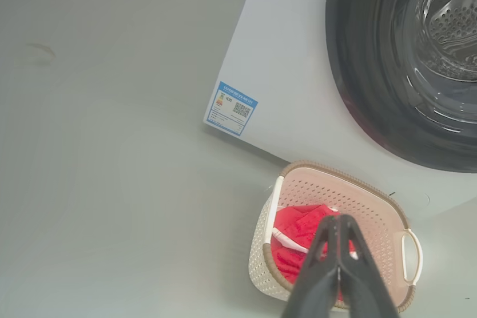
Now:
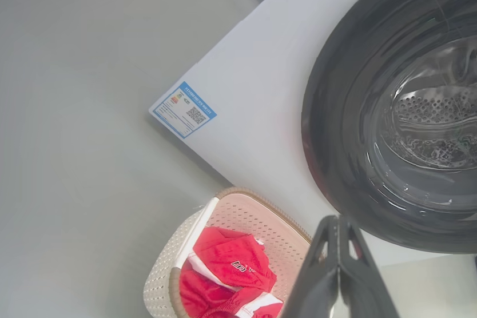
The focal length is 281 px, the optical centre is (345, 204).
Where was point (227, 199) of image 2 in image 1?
[291, 176]
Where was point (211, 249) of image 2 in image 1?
[293, 226]
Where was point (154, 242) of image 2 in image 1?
[245, 232]
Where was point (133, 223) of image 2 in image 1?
[223, 220]
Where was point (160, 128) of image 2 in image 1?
[218, 134]
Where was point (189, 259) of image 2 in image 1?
[276, 238]
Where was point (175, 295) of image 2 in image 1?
[274, 269]
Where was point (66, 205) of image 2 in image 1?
[167, 219]
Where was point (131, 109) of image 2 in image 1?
[189, 125]
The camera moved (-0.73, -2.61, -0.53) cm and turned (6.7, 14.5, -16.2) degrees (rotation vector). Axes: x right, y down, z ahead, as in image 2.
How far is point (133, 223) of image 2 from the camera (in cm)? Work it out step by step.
Same point in image 1: (223, 220)
Lens distortion: too large to triangulate
Depth by eye: about 43.7 cm
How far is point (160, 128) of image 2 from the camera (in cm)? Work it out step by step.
Same point in image 1: (218, 134)
Lens distortion: small
Without the rotation = (218, 134) rotated by (-6.7, -14.5, 16.2) degrees = (151, 113)
Parallax in y = 113 - 128 = -15 px
Pixels from centre = 113 - 204 = -91 px
Depth = (focal length * move down - pixels from centre * move ahead) / parallax = (281 * (-2.61) - (-91) * (-0.53)) / (-15) = (-733.41 - 48.23) / (-15) = -781.64 / (-15) = 52.1 cm
